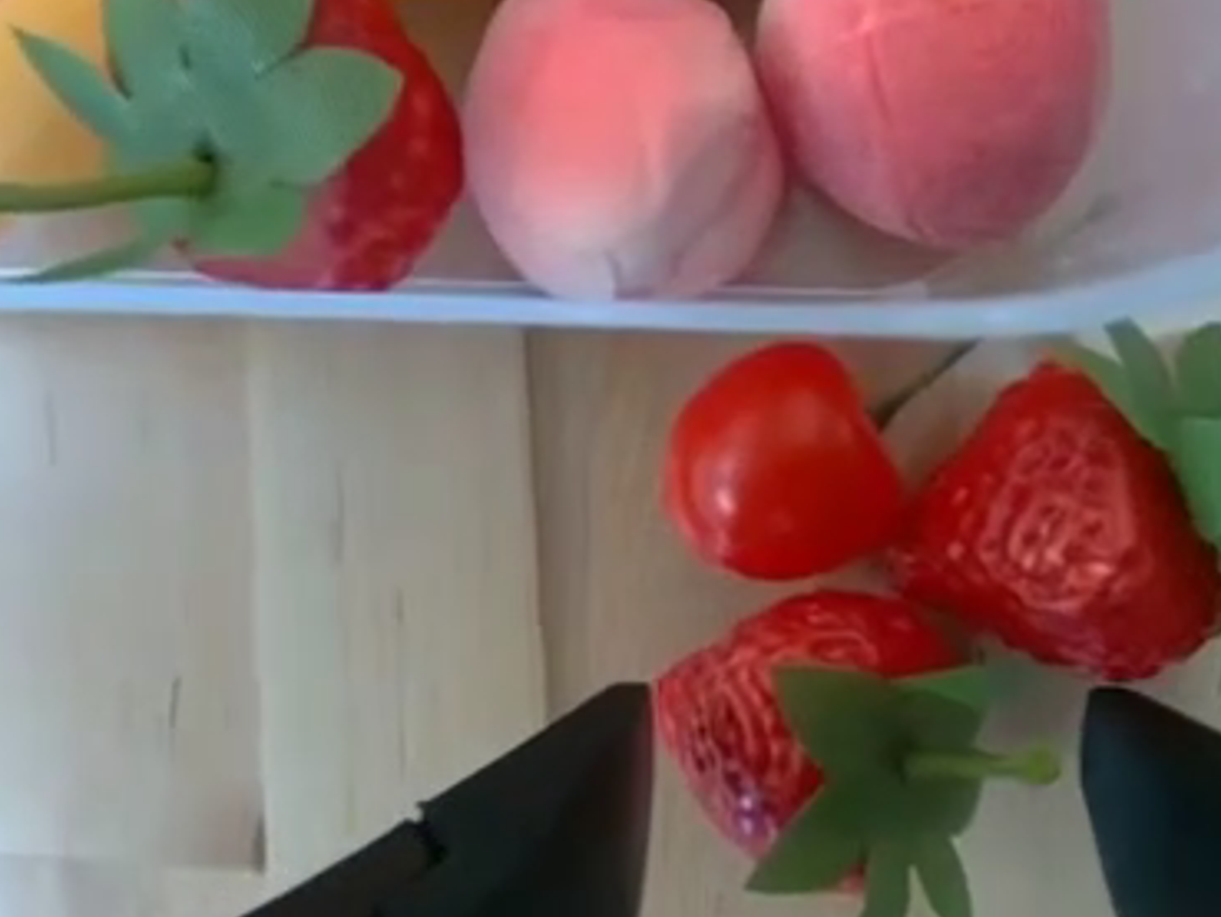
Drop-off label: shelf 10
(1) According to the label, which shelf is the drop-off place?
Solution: Shelf 10
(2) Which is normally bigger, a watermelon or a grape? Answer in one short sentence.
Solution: A watermelon is normally bigger than a grape.
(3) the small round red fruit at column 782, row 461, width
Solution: 2 cm
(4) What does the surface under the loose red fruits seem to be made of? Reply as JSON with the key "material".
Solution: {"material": "wood"}
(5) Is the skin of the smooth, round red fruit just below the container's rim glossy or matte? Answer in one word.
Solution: Glossy
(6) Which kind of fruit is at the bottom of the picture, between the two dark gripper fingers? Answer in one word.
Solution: Strawberry
